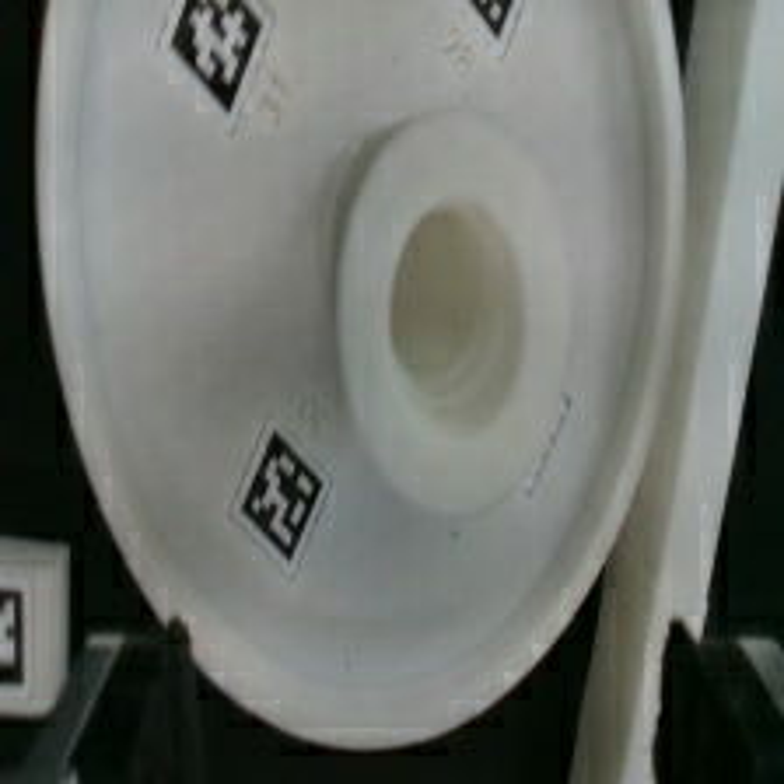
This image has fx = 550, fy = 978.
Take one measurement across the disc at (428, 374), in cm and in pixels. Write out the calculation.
Actual span ≈ 20.3 cm
Opposite edges: (61, 374), (663, 374)
Span in pixels = 663 - 61 = 602 px
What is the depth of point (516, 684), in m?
0.226
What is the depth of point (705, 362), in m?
0.193
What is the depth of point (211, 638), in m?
0.189
